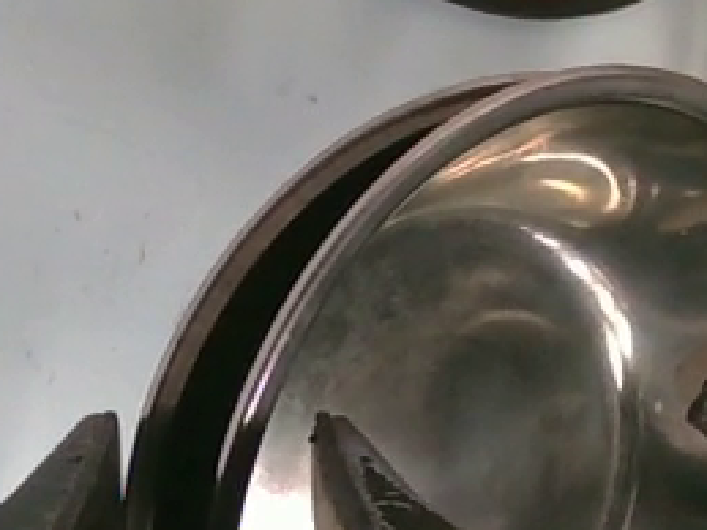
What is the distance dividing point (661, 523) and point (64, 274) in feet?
0.501

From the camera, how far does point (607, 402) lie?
221mm

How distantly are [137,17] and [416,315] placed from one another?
12.5 centimetres

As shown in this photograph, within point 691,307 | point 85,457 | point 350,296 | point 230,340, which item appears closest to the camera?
point 85,457

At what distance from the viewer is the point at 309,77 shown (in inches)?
11.48

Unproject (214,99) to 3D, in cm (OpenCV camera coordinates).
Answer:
(-3.8, -4.4, 28.1)

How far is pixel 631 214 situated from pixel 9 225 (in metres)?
0.149

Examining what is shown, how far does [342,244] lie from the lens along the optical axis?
0.143 metres

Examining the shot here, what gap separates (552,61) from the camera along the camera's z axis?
32.4 cm

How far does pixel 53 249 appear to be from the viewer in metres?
0.266

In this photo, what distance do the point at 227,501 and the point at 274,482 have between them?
0.148 ft

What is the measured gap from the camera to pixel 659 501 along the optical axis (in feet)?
0.730

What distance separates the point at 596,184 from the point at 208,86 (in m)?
0.121

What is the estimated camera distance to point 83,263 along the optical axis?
10.60 inches

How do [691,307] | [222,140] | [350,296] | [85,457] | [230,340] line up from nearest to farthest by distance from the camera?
[85,457], [230,340], [350,296], [691,307], [222,140]

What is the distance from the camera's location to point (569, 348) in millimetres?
215

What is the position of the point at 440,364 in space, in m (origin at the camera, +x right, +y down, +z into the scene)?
(0.015, 0.018, 0.200)

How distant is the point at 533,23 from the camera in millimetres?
320

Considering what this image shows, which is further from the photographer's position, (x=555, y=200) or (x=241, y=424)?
(x=555, y=200)

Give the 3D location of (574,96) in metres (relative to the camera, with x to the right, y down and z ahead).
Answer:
(0.033, -0.025, 0.167)

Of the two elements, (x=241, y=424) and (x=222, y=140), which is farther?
(x=222, y=140)
